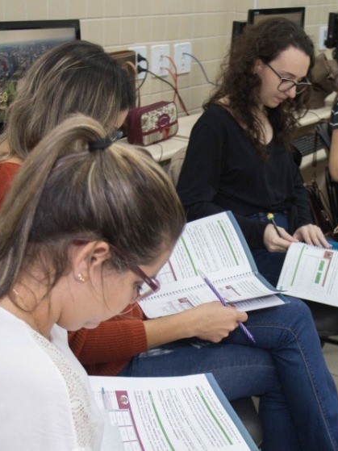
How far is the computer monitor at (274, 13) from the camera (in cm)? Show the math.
Edges: (247, 15), (305, 16)
Real span ≈ 24.4 cm
Apparent span = √((305 - 247)² + (16 - 15)²) = 58 px
Focal length ≈ 770 px
Depth = focal length × real span / apparent span = 770 × 24.4 / 58 = 323.9 cm
